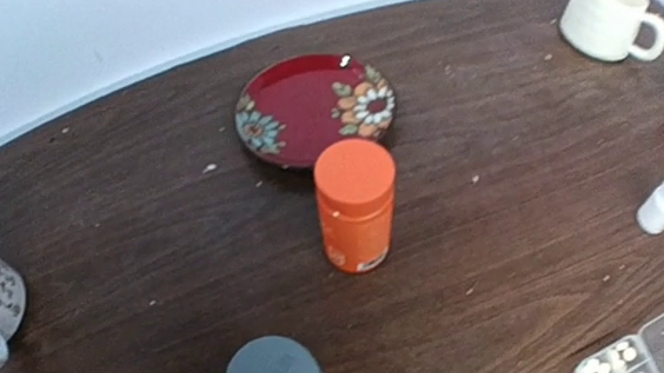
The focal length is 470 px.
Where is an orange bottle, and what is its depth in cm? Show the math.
Pixel: (355, 167)
Edges: (319, 205), (392, 205)
Span in pixels = 392 - 319 = 73 px
True span ≈ 4.9 cm
Depth = focal length × true span / span in pixels = 470 × 4.9 / 73 = 31.5 cm
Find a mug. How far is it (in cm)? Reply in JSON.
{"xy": [603, 14], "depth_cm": 45.9}
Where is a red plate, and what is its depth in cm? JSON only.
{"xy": [312, 101], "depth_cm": 45.5}
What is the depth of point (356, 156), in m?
0.299
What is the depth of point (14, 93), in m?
0.434
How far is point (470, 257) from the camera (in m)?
0.387
